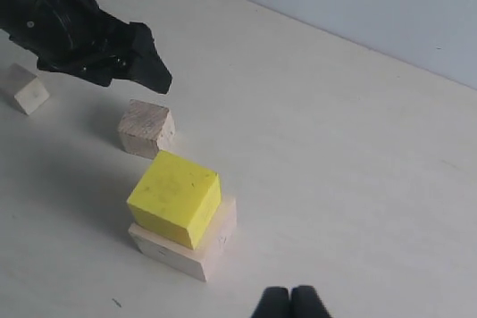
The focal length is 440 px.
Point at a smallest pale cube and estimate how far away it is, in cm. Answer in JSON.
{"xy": [146, 129], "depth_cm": 53.9}
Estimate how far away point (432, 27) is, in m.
0.61
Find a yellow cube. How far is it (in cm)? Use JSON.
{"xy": [175, 198], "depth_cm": 39.5}
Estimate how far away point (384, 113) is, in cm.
62.8
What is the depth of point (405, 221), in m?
0.56
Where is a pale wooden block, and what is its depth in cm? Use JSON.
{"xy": [197, 263], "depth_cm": 44.3}
